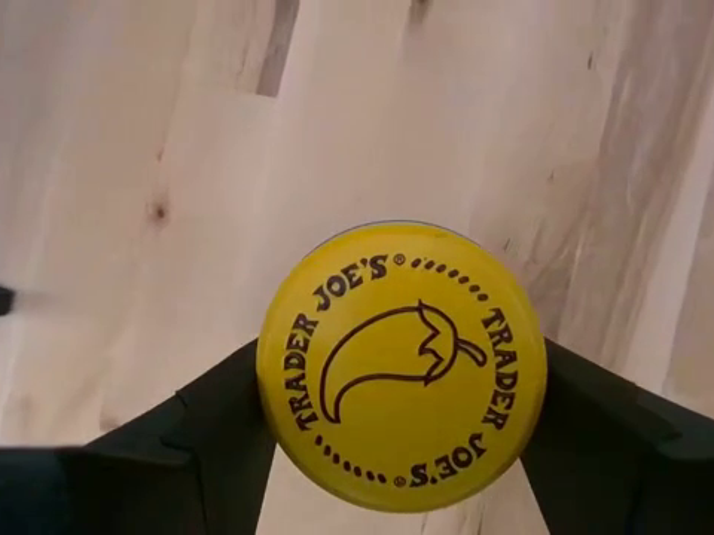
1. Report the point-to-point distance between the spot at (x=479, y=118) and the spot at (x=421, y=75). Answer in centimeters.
3.0
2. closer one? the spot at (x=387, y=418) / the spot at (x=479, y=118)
spot at (x=387, y=418)
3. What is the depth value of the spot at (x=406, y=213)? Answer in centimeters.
19.9
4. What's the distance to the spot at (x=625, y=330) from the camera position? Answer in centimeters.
19.4
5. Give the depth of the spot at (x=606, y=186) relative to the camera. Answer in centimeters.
19.6
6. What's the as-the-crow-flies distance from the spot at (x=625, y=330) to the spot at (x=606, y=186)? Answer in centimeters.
5.8
